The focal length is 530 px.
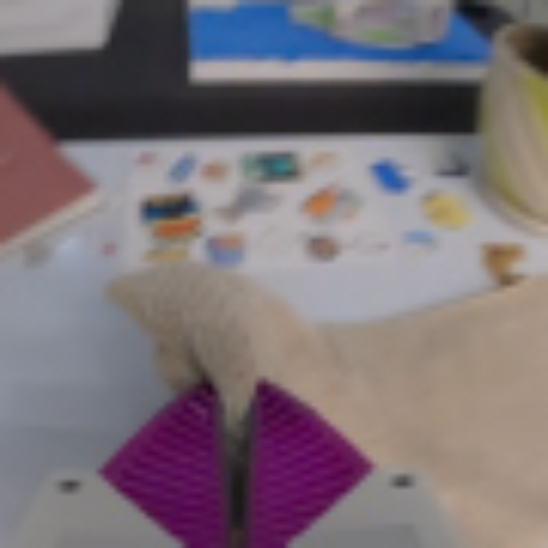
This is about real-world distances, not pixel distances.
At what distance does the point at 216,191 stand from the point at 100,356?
18.8cm

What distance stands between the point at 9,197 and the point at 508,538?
17.84 inches

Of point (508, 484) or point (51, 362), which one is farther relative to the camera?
point (51, 362)

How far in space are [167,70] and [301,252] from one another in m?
0.38

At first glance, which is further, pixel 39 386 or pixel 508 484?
pixel 39 386

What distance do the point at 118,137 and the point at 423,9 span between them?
1.474ft

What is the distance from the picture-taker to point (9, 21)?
2.176 feet

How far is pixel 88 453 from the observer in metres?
0.30

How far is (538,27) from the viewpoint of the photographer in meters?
0.43

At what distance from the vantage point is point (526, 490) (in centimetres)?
27.6

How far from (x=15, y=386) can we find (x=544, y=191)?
1.420 ft

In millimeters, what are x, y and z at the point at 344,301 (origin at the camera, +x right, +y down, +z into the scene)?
(52, 21, 396)

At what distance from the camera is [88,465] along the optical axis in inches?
11.47

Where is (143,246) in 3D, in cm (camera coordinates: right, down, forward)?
(-10.3, -2.0, 41.3)

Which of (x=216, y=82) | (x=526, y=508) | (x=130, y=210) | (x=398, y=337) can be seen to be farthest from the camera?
(x=216, y=82)

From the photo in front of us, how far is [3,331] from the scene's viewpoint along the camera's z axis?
1.132 feet

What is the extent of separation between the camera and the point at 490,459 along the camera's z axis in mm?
293

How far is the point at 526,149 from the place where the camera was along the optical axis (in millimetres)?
396

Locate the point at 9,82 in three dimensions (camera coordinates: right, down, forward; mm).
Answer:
(-354, -246, 616)

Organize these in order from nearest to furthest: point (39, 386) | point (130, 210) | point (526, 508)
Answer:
point (526, 508) → point (39, 386) → point (130, 210)

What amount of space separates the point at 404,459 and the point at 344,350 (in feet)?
0.29

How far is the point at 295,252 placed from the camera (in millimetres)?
425

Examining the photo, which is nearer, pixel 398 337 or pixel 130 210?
pixel 398 337
